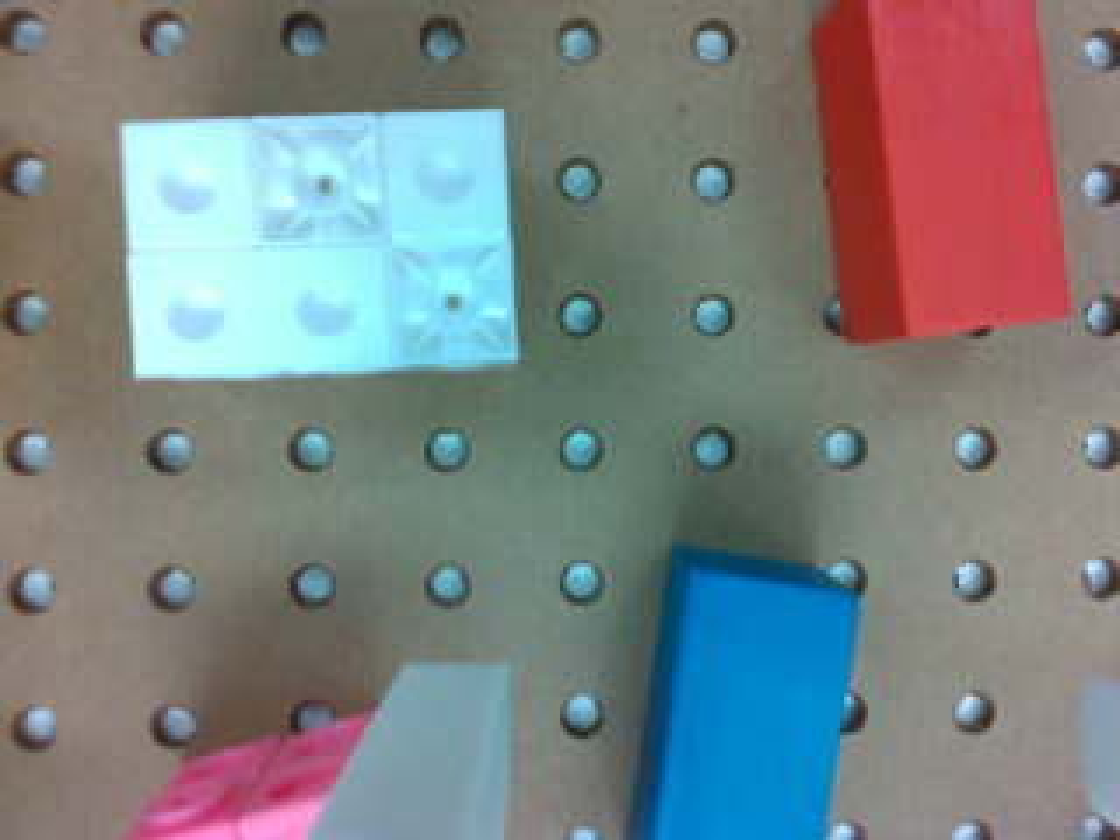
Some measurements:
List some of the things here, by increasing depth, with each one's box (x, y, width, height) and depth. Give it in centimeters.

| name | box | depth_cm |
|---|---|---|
| white plastic block | [122, 119, 134, 133] | 16.1 |
| white plastic block | [130, 252, 132, 126] | 16.1 |
| white plastic block | [256, 245, 136, 129] | 16.3 |
| white plastic block | [382, 108, 129, 130] | 16.4 |
| white plastic block | [252, 112, 133, 133] | 16.4 |
| white plastic block | [388, 238, 130, 130] | 16.6 |
| pink plastic block | [126, 735, 154, 105] | 16.9 |
| red rectangular block | [126, 710, 248, 130] | 17.4 |
| red rectangular block | [812, 0, 259, 343] | 17.5 |
| blue rectangular block | [630, 546, 228, 294] | 17.6 |
| pink plastic block | [234, 710, 140, 130] | 17.9 |

